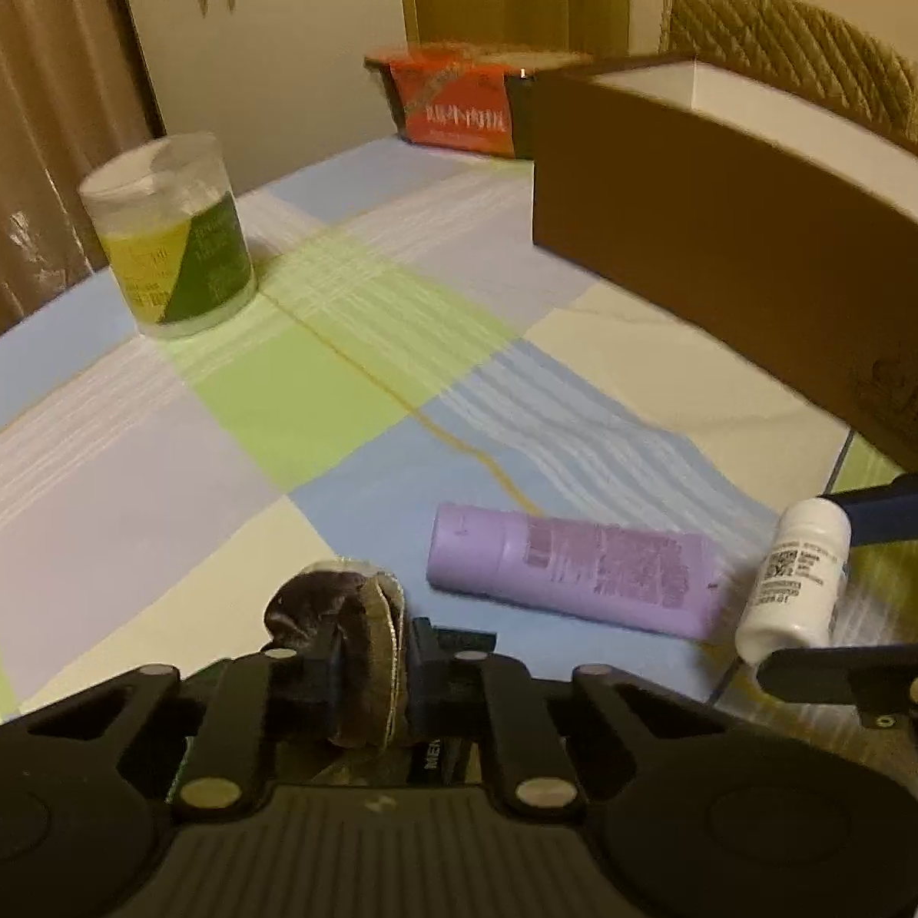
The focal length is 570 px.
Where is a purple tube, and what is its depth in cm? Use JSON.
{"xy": [576, 569], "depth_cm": 18.1}
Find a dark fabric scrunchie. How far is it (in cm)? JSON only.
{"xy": [342, 608], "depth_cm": 14.0}
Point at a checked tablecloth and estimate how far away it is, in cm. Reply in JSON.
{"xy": [100, 492], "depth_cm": 24.6}
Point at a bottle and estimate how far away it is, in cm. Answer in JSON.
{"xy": [795, 584], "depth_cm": 11.4}
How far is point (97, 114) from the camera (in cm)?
90.1
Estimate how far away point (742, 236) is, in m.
0.214
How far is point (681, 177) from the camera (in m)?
0.220
